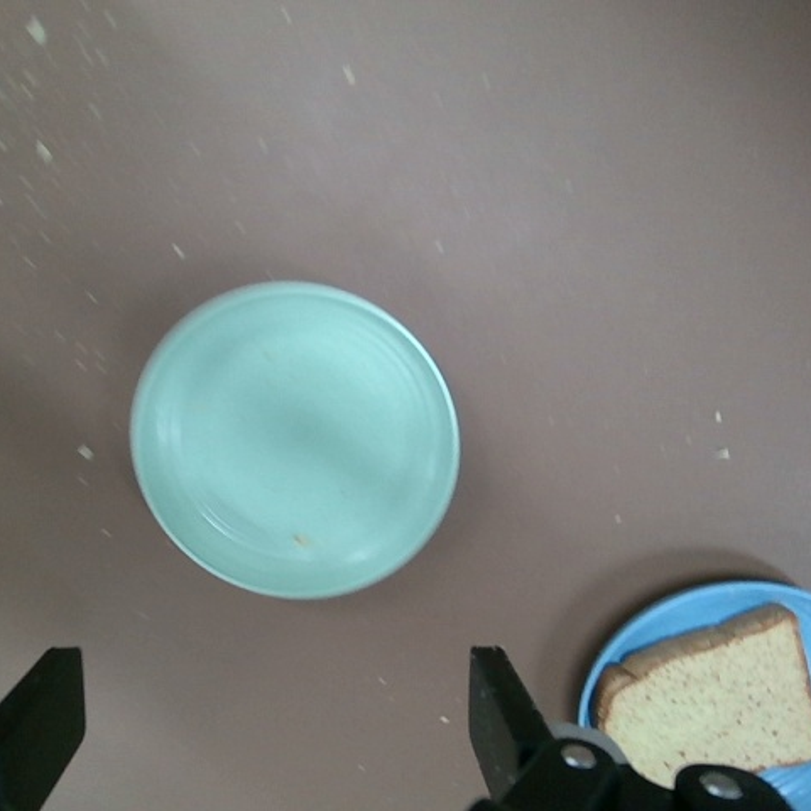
Does the slice at (x=722, y=693) lie on the left-hand or right-hand side of the gripper? Reply in plain English.
For alignment with the slice at (x=722, y=693), the direction of travel is right.
Approach-axis distance from fingertips to the slice at (x=722, y=693), please. No need to be exact. Reply in plain English.
Moving straight along its axis, the tool tip reaches the level of the slice at (x=722, y=693) after 0.25 m.
